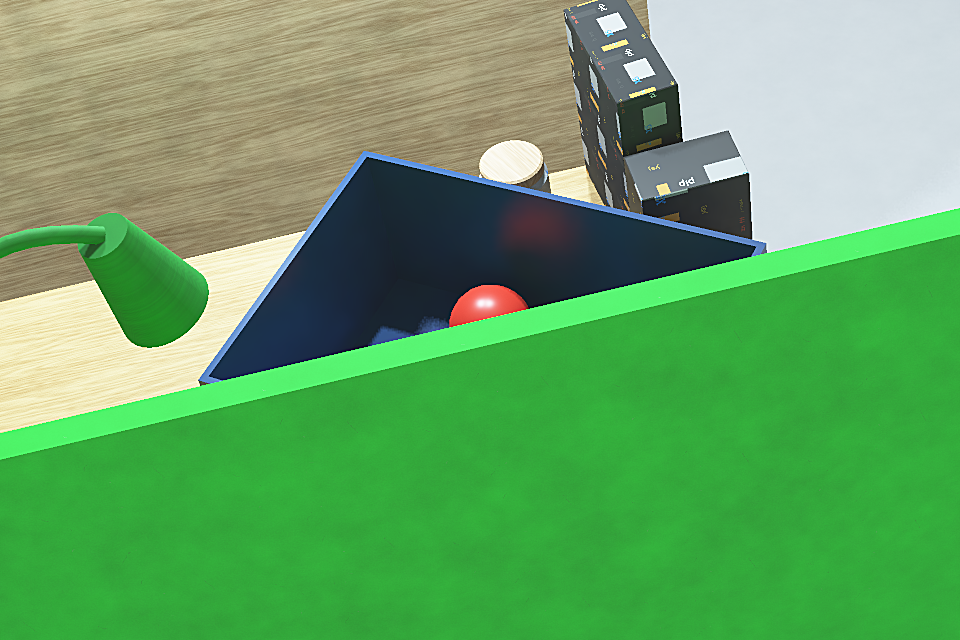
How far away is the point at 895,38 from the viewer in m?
3.12

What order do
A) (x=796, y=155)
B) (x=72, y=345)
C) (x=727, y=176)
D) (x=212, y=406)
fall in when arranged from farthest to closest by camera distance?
1. (x=796, y=155)
2. (x=72, y=345)
3. (x=727, y=176)
4. (x=212, y=406)

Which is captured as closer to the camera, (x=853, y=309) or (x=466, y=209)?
(x=853, y=309)

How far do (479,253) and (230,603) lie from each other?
649mm

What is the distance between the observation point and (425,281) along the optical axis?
5.904 ft

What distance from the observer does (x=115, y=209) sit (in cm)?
225.8

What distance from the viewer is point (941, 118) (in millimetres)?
2964

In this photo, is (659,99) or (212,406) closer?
(212,406)

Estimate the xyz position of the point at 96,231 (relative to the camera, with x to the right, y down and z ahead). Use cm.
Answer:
(-26.9, -6.2, 126.3)

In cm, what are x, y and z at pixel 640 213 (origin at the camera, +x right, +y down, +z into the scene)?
(14.6, -9.7, 163.7)

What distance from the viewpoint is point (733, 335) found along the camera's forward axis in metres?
1.05

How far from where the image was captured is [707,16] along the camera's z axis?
3230mm

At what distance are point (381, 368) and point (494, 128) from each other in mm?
1287

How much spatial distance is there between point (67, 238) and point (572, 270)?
0.57 m

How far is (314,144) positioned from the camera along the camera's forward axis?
2240 mm

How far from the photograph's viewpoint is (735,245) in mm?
1554

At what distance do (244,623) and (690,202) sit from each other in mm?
648

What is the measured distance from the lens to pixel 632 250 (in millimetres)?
1621

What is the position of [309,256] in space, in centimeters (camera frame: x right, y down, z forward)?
(-15.6, -5.8, 164.2)

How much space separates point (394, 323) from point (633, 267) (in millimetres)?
268

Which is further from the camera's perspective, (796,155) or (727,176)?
(796,155)

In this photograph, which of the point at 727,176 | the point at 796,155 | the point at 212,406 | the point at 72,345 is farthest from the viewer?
the point at 796,155

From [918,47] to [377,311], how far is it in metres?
1.62
